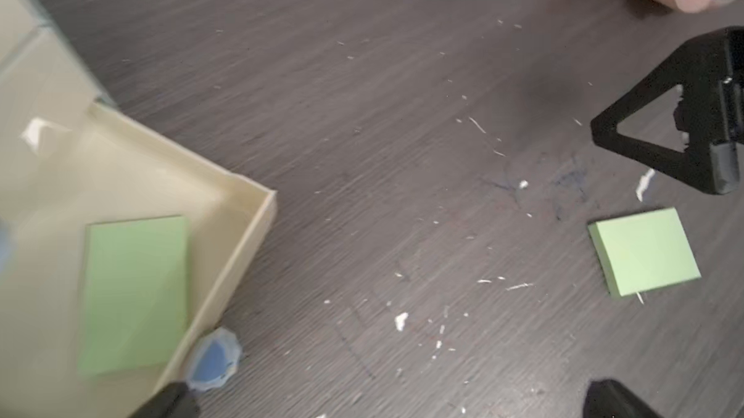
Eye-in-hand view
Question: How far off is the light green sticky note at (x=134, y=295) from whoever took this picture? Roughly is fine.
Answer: approximately 24 cm

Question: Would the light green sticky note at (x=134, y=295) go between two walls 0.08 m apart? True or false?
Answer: true

